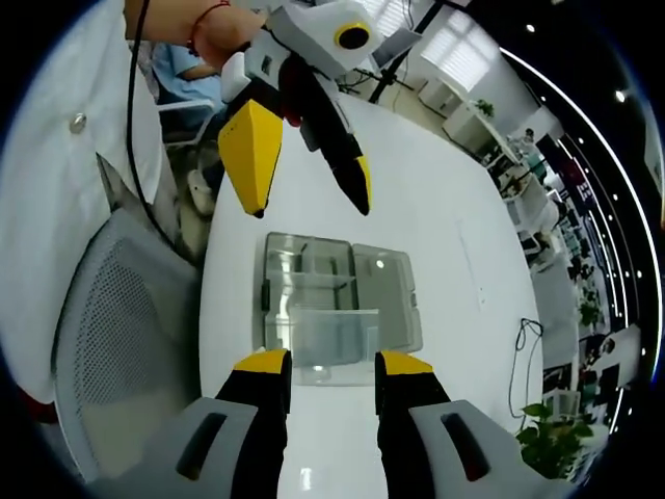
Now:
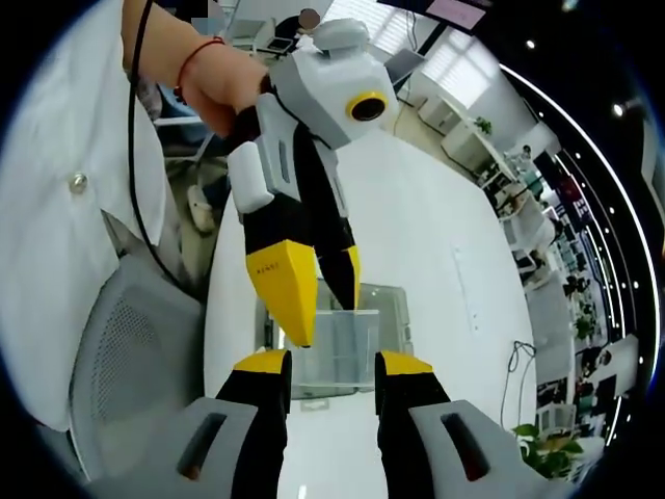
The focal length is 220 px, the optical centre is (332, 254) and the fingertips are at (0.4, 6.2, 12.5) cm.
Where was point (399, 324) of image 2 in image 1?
[404, 291]
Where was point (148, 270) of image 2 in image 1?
[141, 227]
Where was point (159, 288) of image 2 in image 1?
[153, 247]
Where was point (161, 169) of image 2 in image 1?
[159, 133]
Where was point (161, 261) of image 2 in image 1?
[158, 224]
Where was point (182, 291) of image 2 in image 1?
[177, 254]
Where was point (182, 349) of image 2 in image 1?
[176, 316]
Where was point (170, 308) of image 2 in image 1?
[164, 268]
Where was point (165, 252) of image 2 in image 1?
[162, 215]
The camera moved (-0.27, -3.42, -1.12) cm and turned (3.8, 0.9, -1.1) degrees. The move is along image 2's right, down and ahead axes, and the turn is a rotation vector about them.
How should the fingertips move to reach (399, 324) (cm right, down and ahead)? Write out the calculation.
In image 1: (404, 291)
Lens distortion: too large to triangulate
Depth ≈ 34.7 cm
Right of the camera ≈ 11.2 cm
Down from the camera ≈ 11.9 cm
Offset = (right, down, depth) − fingertips = (11.2, 11.9, 34.7) − (0.4, 6.2, 12.5) = (10.8, 5.7, 22.2) cm
If I closed now, would that point be between the fingertips? no
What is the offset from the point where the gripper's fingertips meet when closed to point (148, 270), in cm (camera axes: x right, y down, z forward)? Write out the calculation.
In image 1: (141, 227)
Lens distortion: too large to triangulate
Depth ≈ 15.3 cm
Right of the camera ≈ -17.4 cm
Down from the camera ≈ 1.5 cm
Offset = (right, down, depth) − fingertips = (-17.4, 1.5, 15.3) − (0.4, 6.2, 12.5) = (-17.8, -4.7, 2.8) cm
If I closed now, would that point be between the fingertips? no
